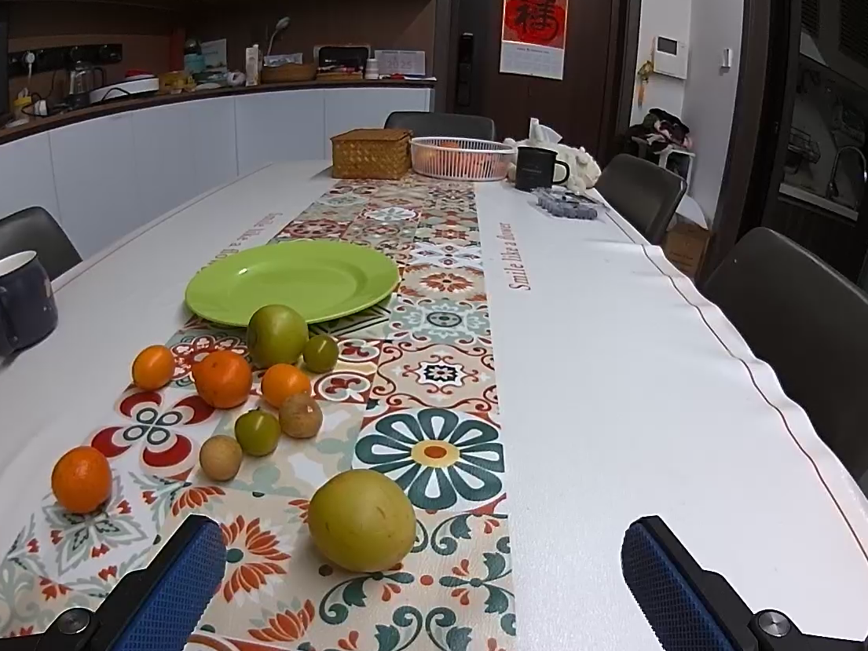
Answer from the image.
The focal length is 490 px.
- If the green apple had been mistakenly moved to exactly where the lone orange at (81, 479) is, which way would it need to go back in the image, right or left?
- right
- If we keep only the pixel columns to the right of the dark blue mug's center, is the green apple's center kept?
- yes
- Which half of the photo, left or right, would you crop off to get rid of the dark blue mug?
- left
- Turning the photo upside down by spinning it 180 degrees, on which side would the empty green plate at (293, 282) appear, right or left?
- right
- If this photo were rotated 180 degrees, which would then sit nearer the bottom edge, the lone orange at (81, 479) or the green apple?
- the green apple
- If you ran a tape measure from the lens to each object, which of the lone orange at (81, 479) or the dark blue mug would give the larger reading?
- the dark blue mug
